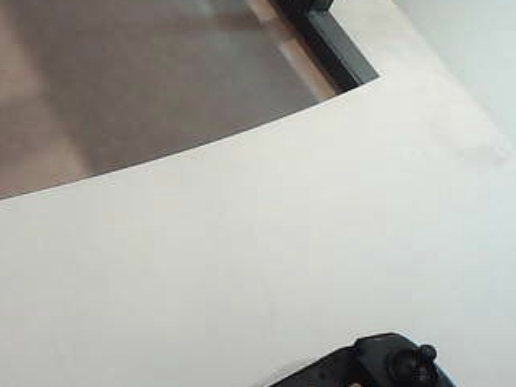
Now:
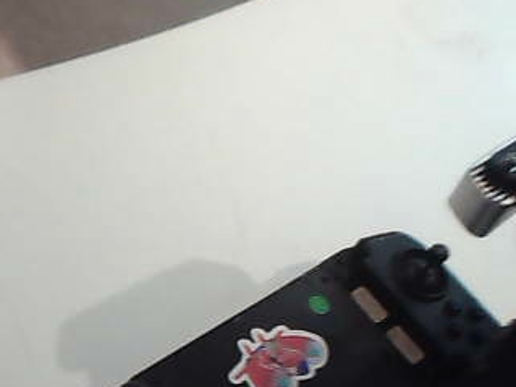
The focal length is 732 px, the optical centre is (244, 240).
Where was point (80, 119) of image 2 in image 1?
[111, 226]
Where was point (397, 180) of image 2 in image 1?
[401, 285]
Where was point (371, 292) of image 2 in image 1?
out of view
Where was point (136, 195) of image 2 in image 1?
[156, 293]
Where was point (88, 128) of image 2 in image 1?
[117, 235]
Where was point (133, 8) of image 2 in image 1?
[192, 118]
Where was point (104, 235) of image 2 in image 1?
[124, 328]
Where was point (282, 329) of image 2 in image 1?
out of view
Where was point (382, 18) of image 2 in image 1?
[395, 137]
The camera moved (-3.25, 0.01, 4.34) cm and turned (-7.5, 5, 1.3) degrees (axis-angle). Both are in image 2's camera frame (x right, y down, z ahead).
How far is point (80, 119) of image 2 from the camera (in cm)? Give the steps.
Match in image 1: (111, 226)
Lens distortion: small
With the camera's turn undone = (111, 226) rotated by (7.5, -5, -1.3) degrees = (40, 132)
Disparity in x = 40 − 80 = -40 px
Pixels from centre = 40 − 244 = -204 px
Depth = (focal length × move right − pixels from centre × move ahead) ÷ disparity = (732 × (-3.25) − (-204) × 4.34) ÷ (-40) = (-2379 − (-885.36)) ÷ (-40) = -1493.64 ÷ (-40) = 37.3 cm
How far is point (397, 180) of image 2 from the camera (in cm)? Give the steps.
Match in image 1: (401, 285)
Lens distortion: small
With the camera's turn undone = (401, 285) rotated by (7.5, -5, -1.3) degrees = (335, 186)
Disparity in x = 335 − 397 = -62 px
Pixels from centre = 335 − 244 = 91 px
Depth = (focal length × move right − pixels from centre × move ahead) ÷ disparity = (732 × (-3.25) − 91 × 4.34) ÷ (-62) = (-2379 − 394.94) ÷ (-62) = -2773.94 ÷ (-62) = 44.7 cm
